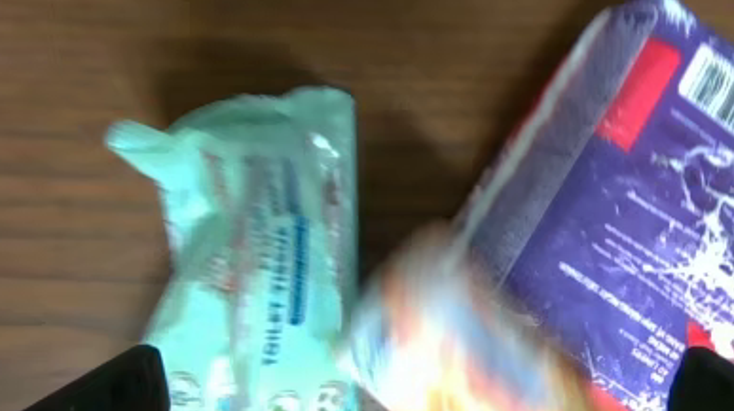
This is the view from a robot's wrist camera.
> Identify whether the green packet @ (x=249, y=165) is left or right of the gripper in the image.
left
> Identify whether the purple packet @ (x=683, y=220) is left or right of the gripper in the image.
right
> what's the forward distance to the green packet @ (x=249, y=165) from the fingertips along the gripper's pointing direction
about 8.3 centimetres
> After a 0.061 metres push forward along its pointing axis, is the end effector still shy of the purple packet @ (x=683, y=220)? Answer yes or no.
yes
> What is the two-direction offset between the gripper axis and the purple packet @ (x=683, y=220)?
right by 8.0 centimetres, down by 2.3 centimetres
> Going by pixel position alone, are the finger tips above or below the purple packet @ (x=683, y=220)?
below
